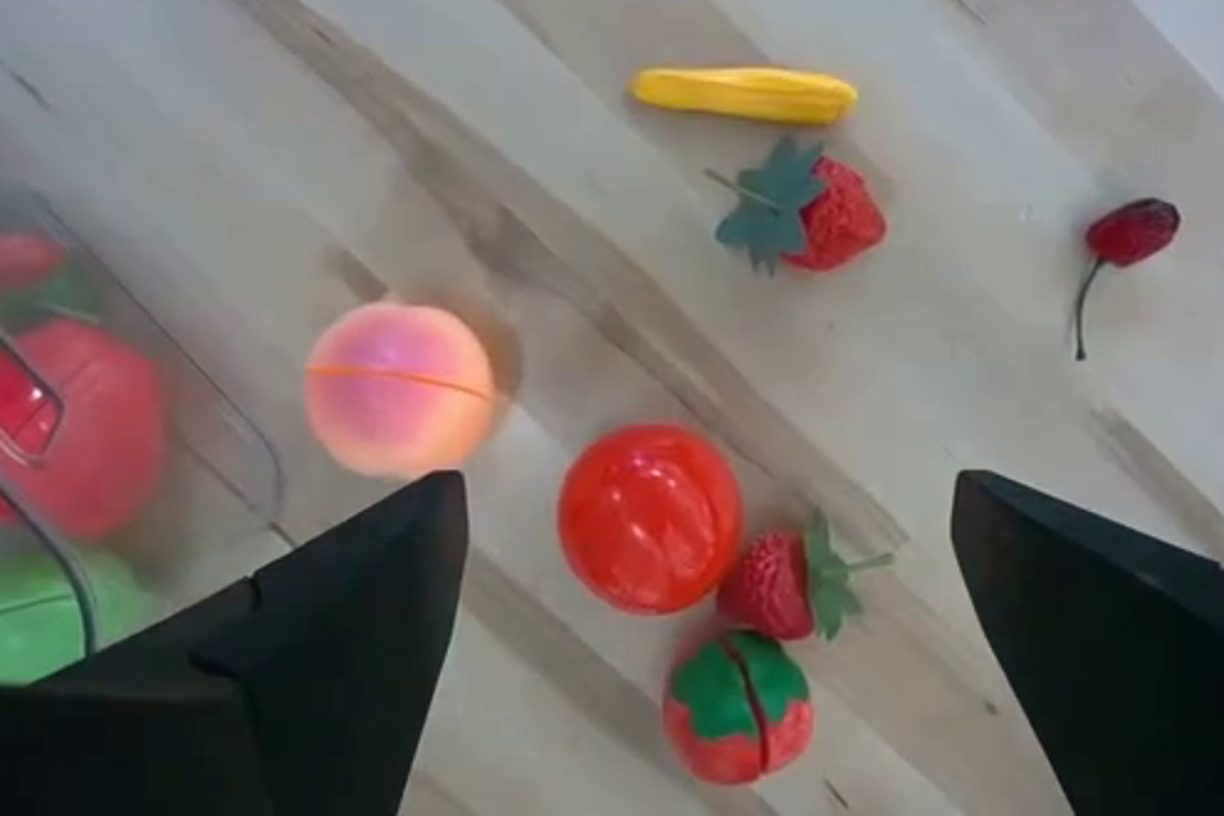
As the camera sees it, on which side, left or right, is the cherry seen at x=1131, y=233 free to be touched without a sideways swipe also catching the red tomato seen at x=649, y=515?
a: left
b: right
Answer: b
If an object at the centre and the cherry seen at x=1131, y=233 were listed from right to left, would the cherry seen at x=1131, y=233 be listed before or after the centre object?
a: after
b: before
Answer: b
